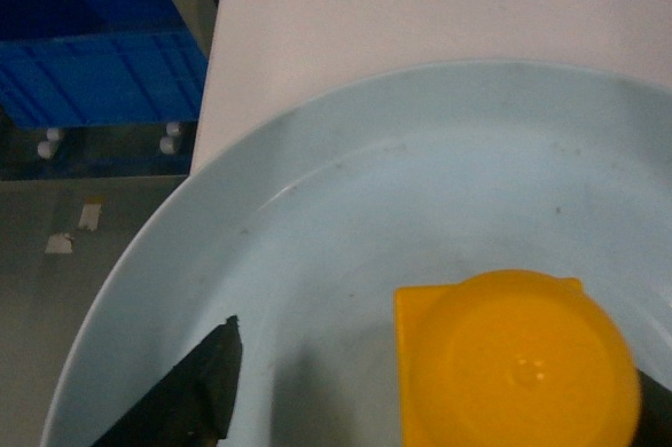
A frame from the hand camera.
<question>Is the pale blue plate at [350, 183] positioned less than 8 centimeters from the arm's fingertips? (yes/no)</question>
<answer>yes</answer>
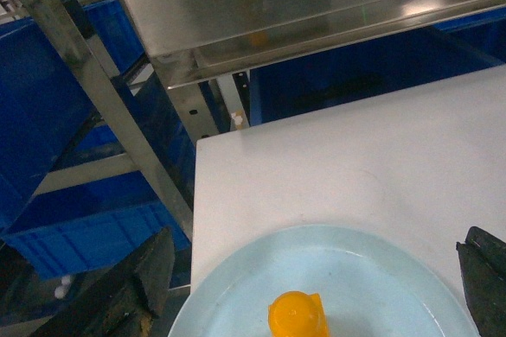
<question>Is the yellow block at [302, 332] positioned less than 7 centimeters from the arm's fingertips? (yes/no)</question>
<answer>no</answer>
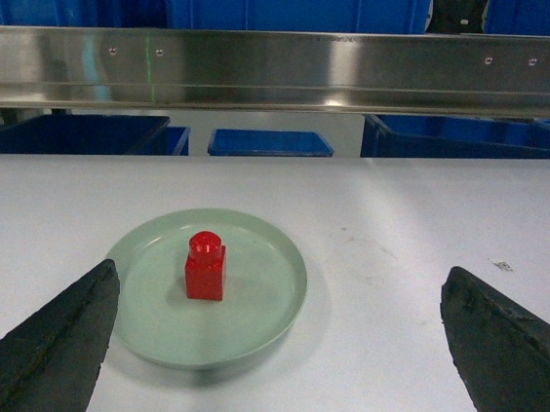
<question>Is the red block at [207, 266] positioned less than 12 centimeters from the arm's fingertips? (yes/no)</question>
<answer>no</answer>
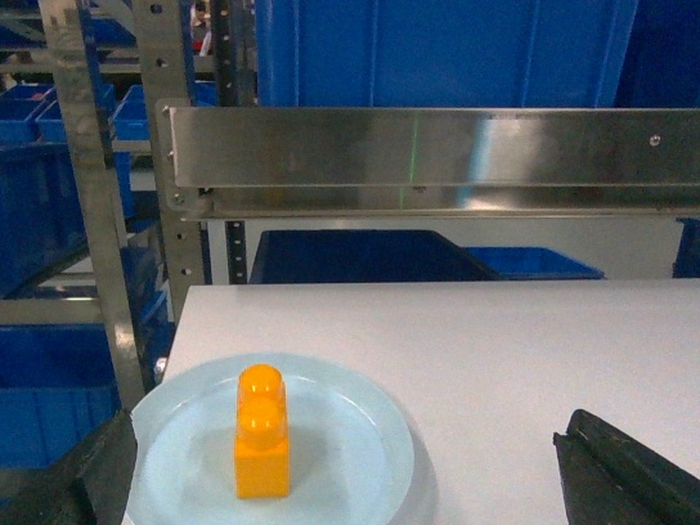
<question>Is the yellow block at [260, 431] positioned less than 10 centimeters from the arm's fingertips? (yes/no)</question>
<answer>no</answer>
